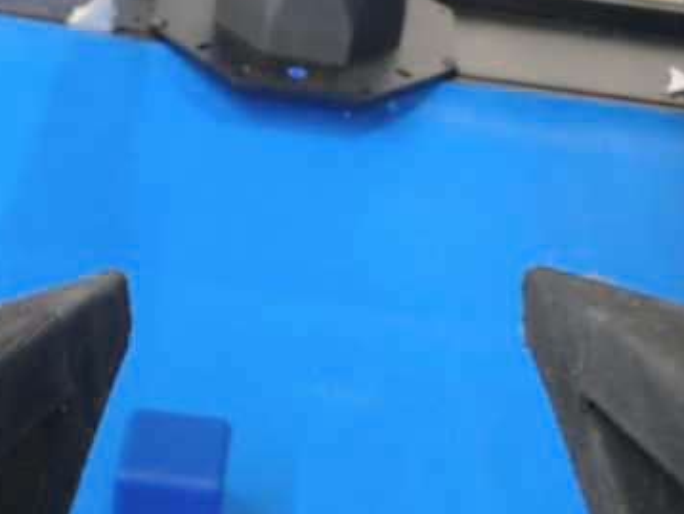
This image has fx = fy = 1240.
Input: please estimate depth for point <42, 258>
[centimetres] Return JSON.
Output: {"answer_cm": 60.7}
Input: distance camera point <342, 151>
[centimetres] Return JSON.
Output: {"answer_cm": 73.4}
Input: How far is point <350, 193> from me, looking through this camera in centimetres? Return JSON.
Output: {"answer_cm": 70.0}
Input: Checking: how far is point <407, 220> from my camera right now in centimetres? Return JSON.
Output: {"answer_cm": 68.8}
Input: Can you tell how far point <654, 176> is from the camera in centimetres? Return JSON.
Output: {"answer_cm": 76.2}
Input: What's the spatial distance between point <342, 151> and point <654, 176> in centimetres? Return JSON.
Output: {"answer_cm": 19.4}
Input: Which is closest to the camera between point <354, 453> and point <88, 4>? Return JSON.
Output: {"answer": "point <354, 453>"}
